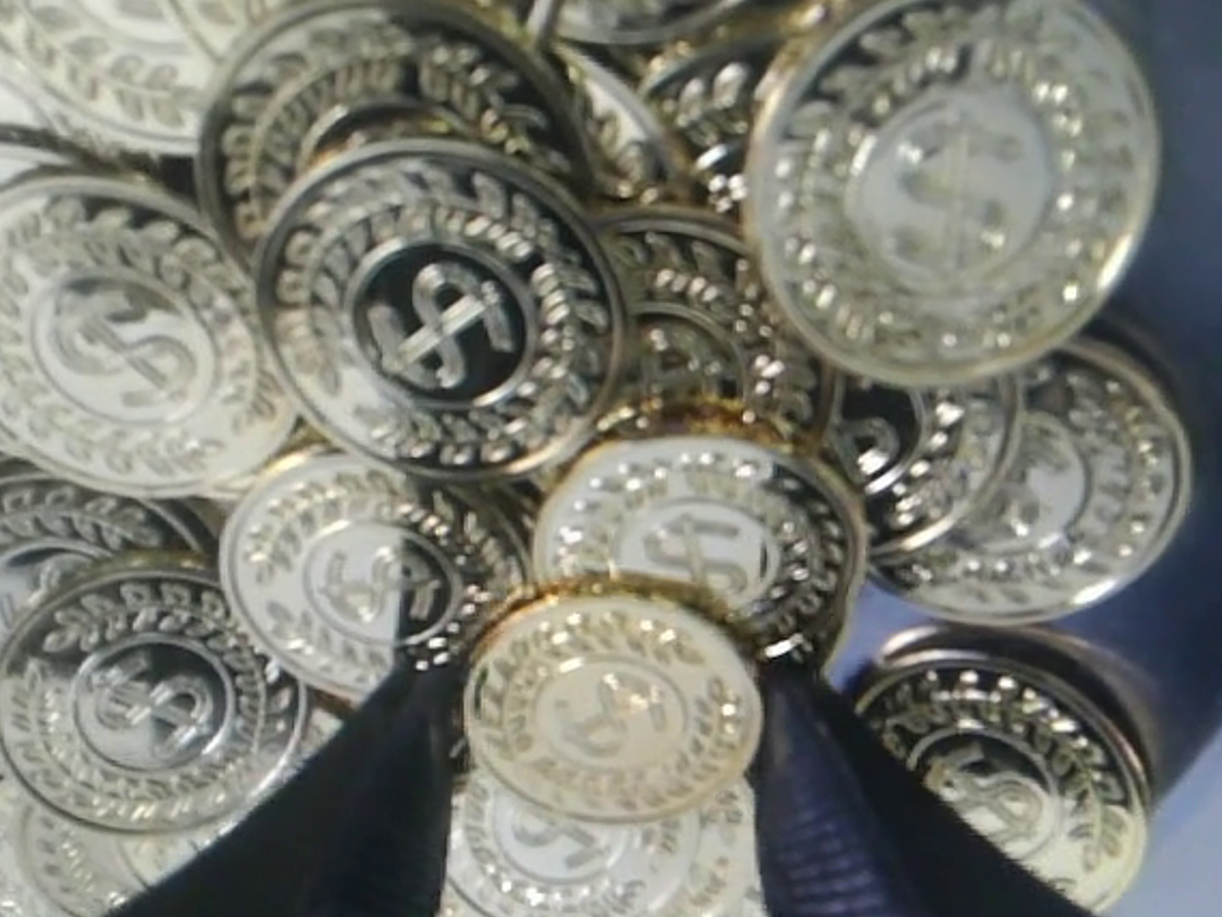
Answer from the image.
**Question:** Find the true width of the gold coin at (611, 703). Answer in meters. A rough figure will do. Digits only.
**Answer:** 0.03

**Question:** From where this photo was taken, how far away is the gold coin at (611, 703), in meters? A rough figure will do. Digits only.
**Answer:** 0.11

